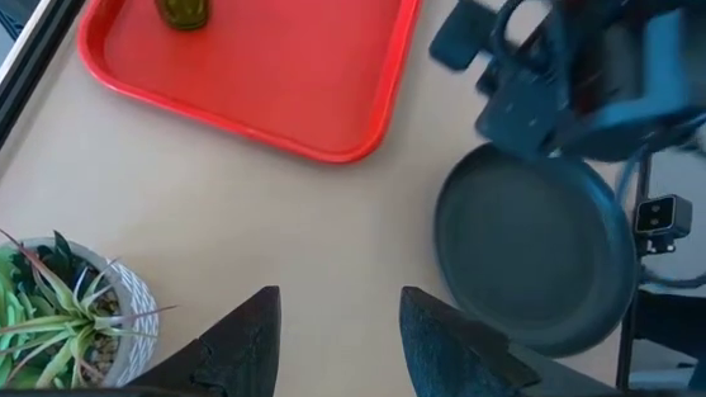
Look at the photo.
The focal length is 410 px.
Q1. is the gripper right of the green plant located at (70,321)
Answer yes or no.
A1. Yes

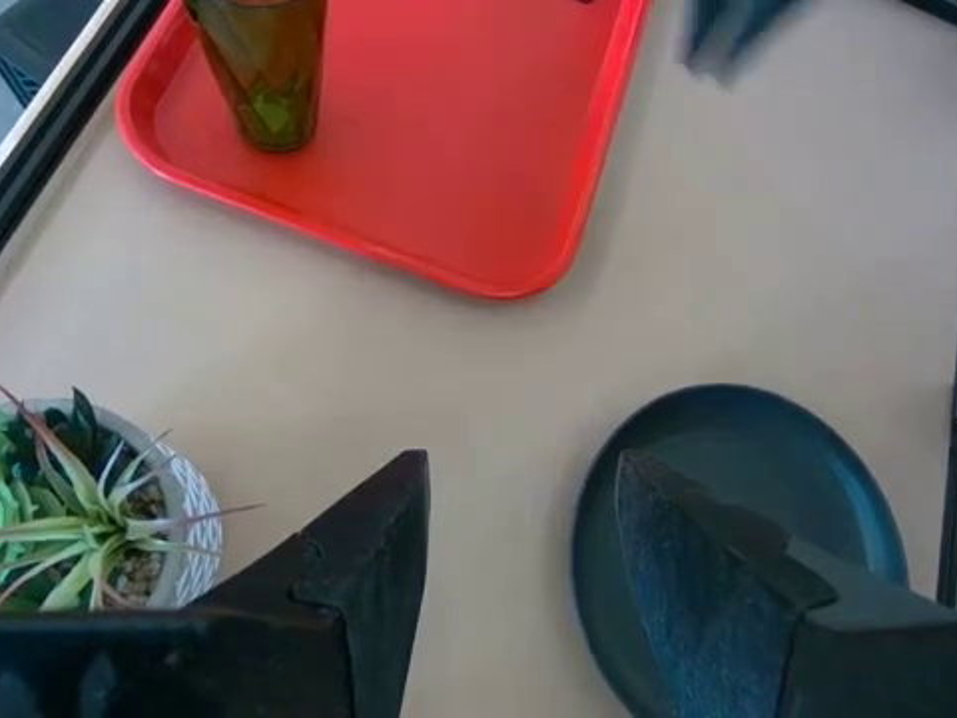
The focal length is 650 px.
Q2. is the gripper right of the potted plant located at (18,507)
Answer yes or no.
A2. Yes

